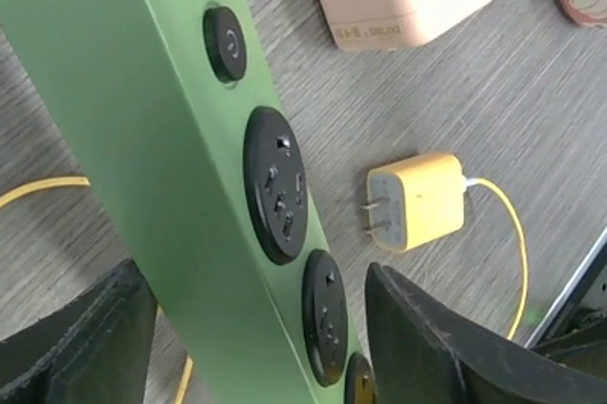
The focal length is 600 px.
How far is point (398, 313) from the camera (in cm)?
10.8
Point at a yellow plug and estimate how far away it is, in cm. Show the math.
Pixel: (415, 194)
Endpoints: (370, 216), (466, 186)
Size in the image = √((466 - 370)² + (216 - 186)²) = 101 px
Actual size ≈ 5.2 cm
Distance from the camera = focal length × actual size / size in the image = 600 × 5.2 / 101 = 30.9 cm
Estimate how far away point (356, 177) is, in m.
0.304
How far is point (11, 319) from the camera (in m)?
0.218
